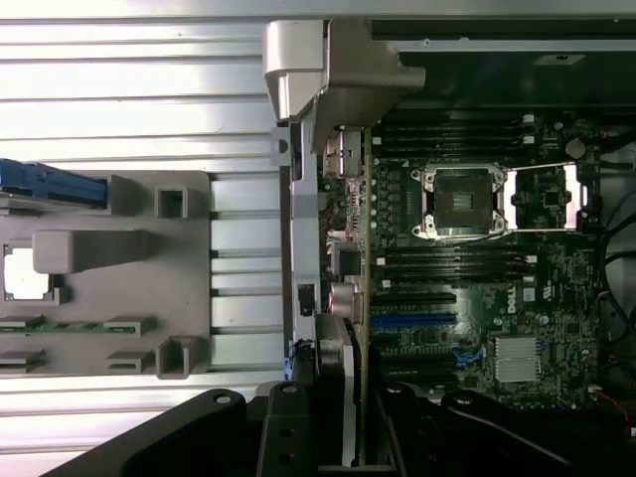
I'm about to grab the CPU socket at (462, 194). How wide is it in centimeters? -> ~8 centimeters.
